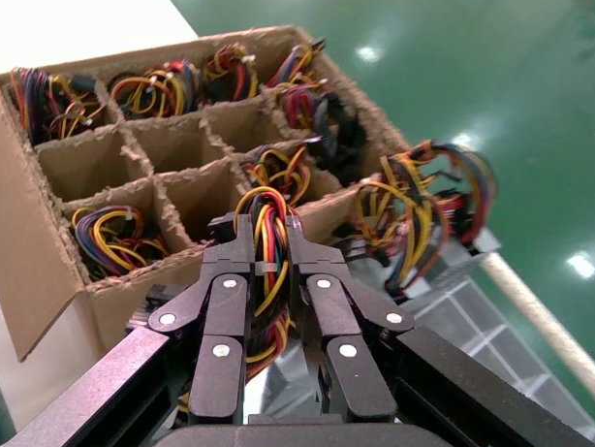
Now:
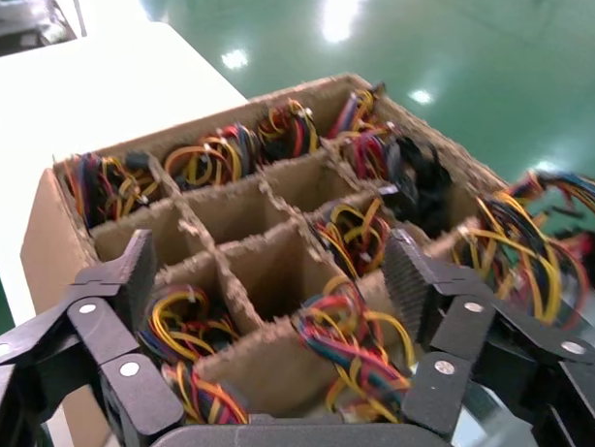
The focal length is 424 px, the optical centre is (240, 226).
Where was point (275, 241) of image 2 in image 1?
[209, 174]
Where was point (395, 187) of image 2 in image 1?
[319, 139]
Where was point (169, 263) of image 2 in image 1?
[112, 185]
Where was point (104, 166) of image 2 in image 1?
[50, 84]
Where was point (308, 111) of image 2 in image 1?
[252, 58]
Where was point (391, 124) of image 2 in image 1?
[324, 81]
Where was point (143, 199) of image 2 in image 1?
[87, 121]
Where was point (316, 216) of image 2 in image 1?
[247, 156]
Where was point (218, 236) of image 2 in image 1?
[157, 163]
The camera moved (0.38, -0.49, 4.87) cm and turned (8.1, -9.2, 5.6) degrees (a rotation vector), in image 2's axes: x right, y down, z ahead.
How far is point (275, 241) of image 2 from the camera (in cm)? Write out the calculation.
Same point in image 1: (209, 174)
Lens distortion: small
Corrected for the turn = (209, 174) rotated by (-8.1, 9.2, -5.6) degrees = (275, 234)
Parallax in y = 234 - 241 = -7 px, too small to triangulate
Depth ≈ 40.0 cm
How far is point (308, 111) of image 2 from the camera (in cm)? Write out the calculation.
Same point in image 1: (252, 58)
Lens distortion: small
Corrected for the turn = (252, 58) rotated by (-8.1, 9.2, -5.6) degrees = (306, 119)
Parallax in y = 119 - 111 = 8 px, too small to triangulate
Depth ≈ 45.6 cm
